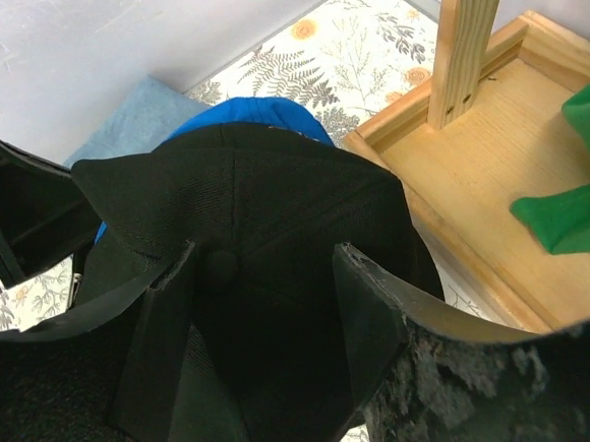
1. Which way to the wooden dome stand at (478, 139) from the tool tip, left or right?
Right, no doubt.
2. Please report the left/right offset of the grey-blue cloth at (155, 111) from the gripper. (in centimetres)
My estimate is 14.7 centimetres left.
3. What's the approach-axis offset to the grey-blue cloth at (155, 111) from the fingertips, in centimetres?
Still 34.0 centimetres.
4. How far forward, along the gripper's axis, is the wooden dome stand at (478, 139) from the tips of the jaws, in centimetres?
Close to 23.0 centimetres.
